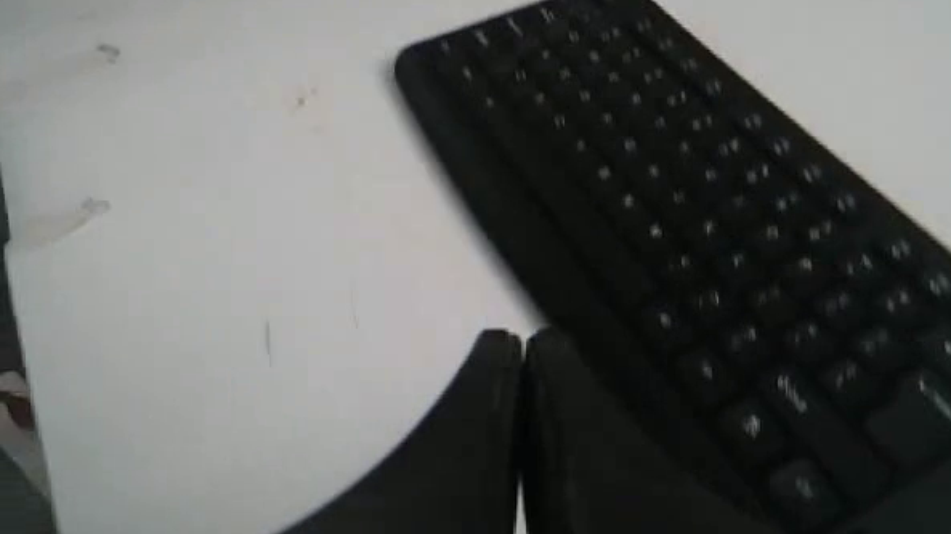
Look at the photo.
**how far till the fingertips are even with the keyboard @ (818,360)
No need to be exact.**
14cm.

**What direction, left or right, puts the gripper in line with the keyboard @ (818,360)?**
right

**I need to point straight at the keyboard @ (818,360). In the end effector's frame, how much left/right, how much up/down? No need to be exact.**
11cm right / 7cm down.

